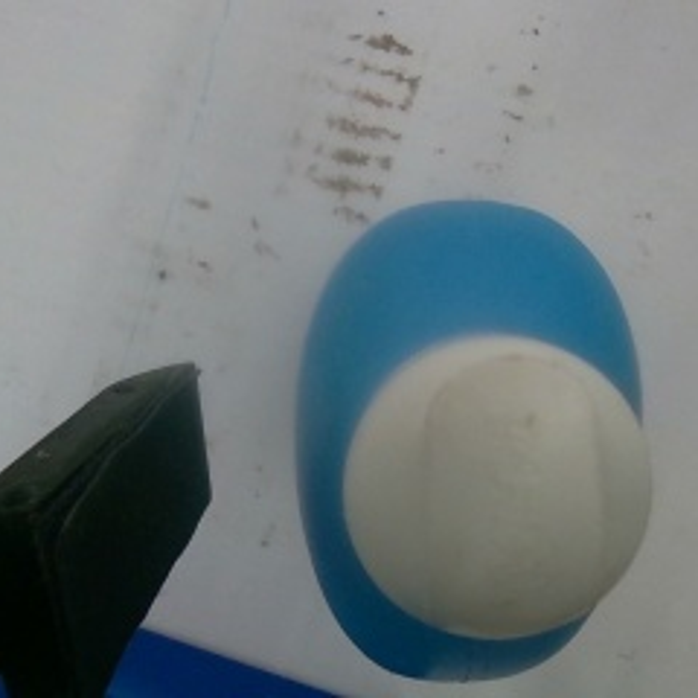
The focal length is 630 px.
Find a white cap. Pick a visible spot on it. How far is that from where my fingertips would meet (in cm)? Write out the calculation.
Where the fingertips would meet: at (467, 391), depth ≈ 11.4 cm
White cap: at (495, 469), depth ≈ 5.7 cm
Forward = object depth - fingertip depth = 5.7 - 11.4 = -5.7 cm
Right of the fingertips ≈ -0.2 cm
Down from the fingertips ≈ 0.3 cm
Straight-line distance = sqrt(forward^2 + right^2 + down^2) = sqrt((-5.7)^2 + (-0.2)^2 + 0.3^2) = 5.7 cm
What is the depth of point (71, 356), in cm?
25.0
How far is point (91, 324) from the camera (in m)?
0.249
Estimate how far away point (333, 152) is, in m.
0.244
